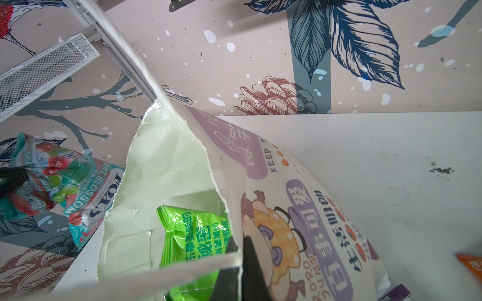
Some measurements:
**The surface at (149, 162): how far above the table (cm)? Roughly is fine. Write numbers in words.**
twenty-five centimetres

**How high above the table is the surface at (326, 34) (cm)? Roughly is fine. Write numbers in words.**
eighteen centimetres

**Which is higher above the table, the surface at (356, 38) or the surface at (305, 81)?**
the surface at (356, 38)

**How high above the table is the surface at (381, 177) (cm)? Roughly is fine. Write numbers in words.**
zero centimetres

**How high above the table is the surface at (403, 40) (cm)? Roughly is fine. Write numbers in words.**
fourteen centimetres

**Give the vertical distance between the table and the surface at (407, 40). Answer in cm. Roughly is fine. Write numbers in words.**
fourteen centimetres

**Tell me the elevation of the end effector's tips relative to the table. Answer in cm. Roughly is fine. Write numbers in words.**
twenty-five centimetres

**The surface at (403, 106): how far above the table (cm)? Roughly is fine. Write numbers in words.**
zero centimetres

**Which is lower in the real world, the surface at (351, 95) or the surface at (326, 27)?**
the surface at (351, 95)

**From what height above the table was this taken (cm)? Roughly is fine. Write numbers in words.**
thirty-five centimetres

